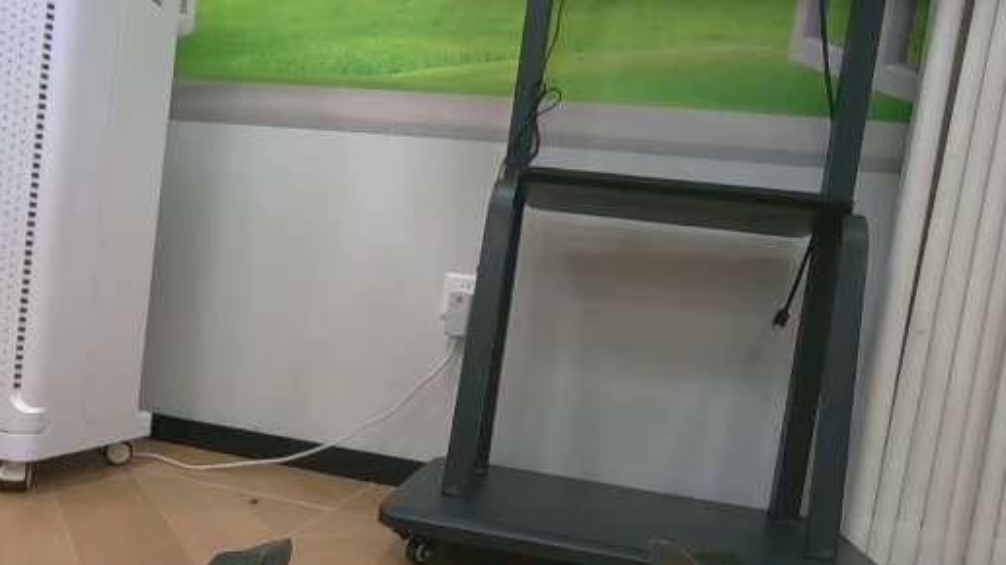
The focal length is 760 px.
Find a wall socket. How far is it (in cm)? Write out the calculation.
Location: (459, 285)
Edges: (452, 336), (460, 274)
Span in pixels = √((460 - 452)² + (336 - 274)²) = 63 px
True span ≈ 12.0 cm
Depth = focal length × true span / span in pixels = 760 × 12.0 / 63 = 144.8 cm
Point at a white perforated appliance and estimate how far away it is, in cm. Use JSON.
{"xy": [0, 37], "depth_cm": 106.7}
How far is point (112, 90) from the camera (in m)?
1.165
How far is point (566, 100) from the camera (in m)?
1.396
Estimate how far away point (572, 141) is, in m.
1.398
